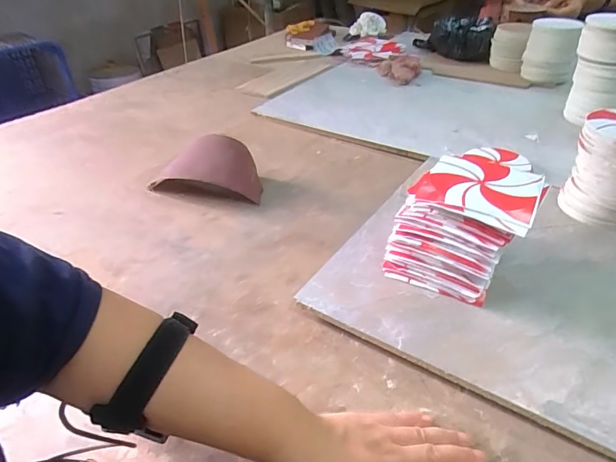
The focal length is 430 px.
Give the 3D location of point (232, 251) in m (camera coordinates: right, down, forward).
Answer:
(-0.096, 0.027, 0.544)

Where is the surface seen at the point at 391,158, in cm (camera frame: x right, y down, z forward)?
(14.6, -12.5, 74.2)

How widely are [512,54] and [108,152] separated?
924 mm

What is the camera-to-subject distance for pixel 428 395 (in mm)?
375

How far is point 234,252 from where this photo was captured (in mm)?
542

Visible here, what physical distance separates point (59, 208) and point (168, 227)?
165mm

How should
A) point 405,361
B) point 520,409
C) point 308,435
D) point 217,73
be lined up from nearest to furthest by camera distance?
point 308,435, point 520,409, point 405,361, point 217,73

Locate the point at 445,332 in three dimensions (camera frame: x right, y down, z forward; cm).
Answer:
(13.2, 9.8, 40.9)

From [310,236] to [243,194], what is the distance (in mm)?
130

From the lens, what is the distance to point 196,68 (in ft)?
3.887

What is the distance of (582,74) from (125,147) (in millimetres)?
836

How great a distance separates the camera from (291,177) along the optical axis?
2.262 feet

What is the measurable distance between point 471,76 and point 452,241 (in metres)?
0.768

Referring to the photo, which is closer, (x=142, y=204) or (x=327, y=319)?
(x=327, y=319)

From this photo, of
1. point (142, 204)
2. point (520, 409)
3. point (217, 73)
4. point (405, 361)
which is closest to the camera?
point (520, 409)

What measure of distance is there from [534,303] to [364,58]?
86.1 cm

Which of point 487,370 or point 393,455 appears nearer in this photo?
point 393,455

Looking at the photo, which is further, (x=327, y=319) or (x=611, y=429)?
(x=327, y=319)

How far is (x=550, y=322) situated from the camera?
0.414m

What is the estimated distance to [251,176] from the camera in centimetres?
64.0

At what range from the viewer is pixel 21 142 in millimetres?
802

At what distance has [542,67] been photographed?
94.0 cm

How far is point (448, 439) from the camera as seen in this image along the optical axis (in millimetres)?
326
